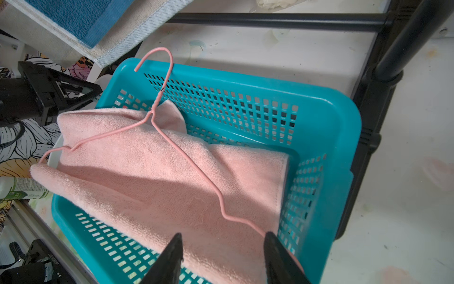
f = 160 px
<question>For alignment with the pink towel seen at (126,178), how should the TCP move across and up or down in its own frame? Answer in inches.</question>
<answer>Go 6.0 inches to the left and 2.5 inches down.</answer>
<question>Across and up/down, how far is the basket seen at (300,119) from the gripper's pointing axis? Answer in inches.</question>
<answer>To line the gripper up with the basket seen at (300,119) in its own frame, it should move 3.3 inches to the right and 1.4 inches up.</answer>
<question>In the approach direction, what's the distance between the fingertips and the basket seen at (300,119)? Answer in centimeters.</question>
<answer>Something like 10.6 centimeters.</answer>
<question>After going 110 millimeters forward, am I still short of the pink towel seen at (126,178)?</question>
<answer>yes</answer>
